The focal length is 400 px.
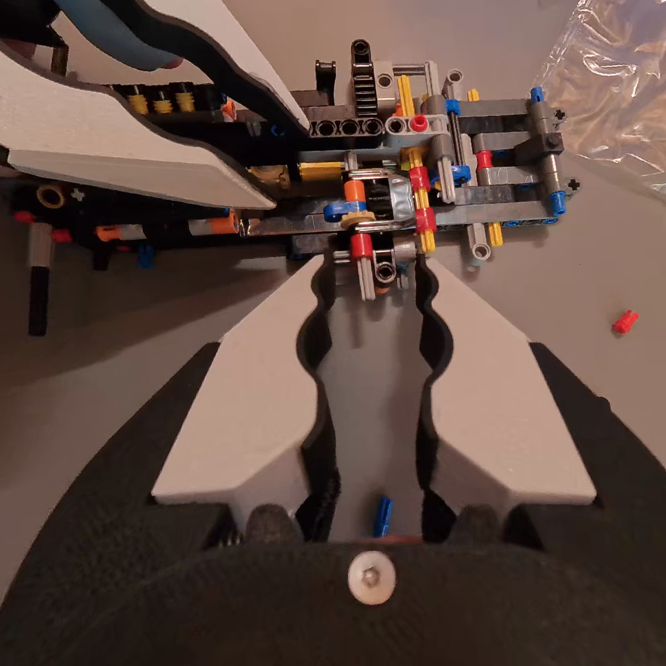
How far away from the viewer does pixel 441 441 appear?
0.071 metres

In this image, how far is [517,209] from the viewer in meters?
0.151

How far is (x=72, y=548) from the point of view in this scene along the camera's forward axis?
6.3 cm

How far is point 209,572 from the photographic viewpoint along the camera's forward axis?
0.179 feet

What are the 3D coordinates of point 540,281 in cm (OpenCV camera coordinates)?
(8.9, -2.3, 15.9)

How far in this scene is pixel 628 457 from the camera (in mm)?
65

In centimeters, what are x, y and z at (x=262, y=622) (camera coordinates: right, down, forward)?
(-0.7, 3.2, 5.0)

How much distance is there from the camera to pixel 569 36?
168 millimetres

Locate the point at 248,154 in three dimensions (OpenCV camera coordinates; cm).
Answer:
(-2.9, -6.6, 14.5)

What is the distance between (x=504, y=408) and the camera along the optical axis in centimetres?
7.5

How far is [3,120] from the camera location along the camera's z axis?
0.093 meters

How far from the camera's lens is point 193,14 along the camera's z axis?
0.340ft
